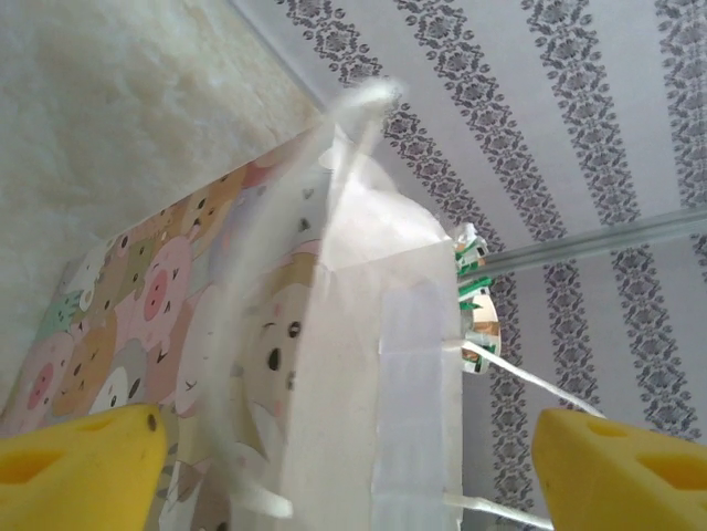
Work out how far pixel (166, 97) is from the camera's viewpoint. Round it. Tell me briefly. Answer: The z-distance from the camera to pixel (166, 97) is 44 cm.
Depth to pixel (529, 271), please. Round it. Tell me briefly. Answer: The range from the camera to pixel (529, 271) is 99 cm.
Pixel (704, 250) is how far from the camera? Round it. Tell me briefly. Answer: Seen from the camera, pixel (704, 250) lies at a depth of 79 cm.
